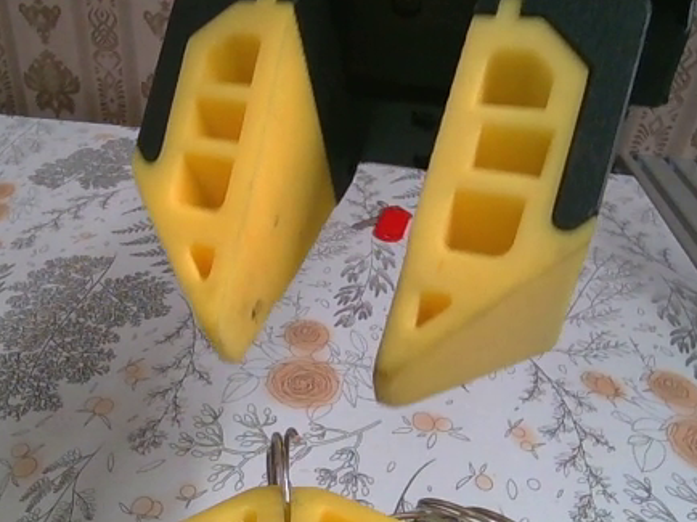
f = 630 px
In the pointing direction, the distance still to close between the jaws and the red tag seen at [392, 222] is 38.7 centimeters.
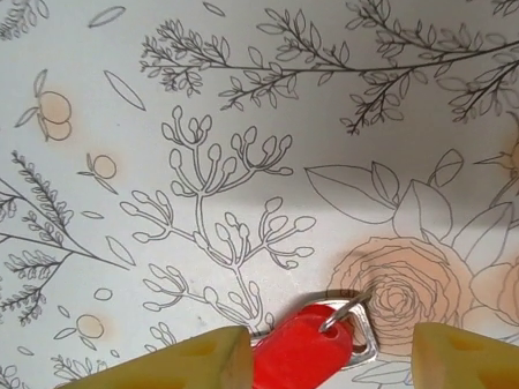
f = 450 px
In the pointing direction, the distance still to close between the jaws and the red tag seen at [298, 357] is 2.4 centimeters.
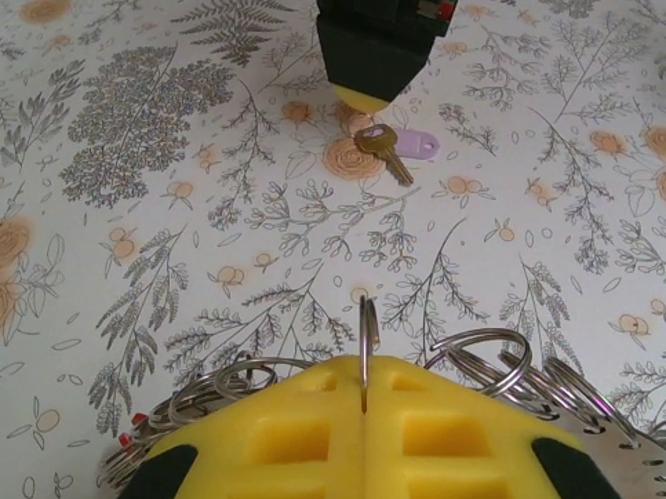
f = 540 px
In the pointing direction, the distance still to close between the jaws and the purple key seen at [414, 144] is 25.0 centimeters.
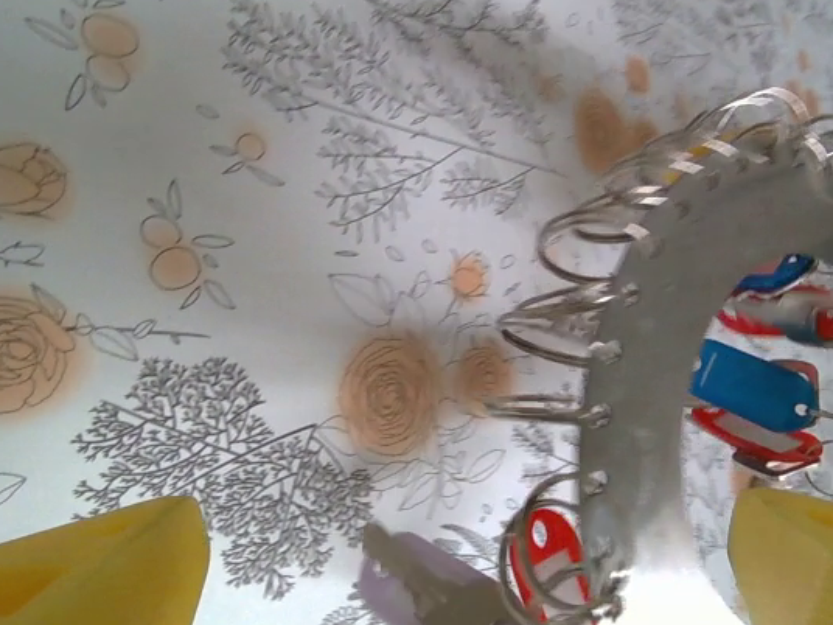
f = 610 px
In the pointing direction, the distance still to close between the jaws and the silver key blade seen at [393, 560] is 6.8 centimeters.
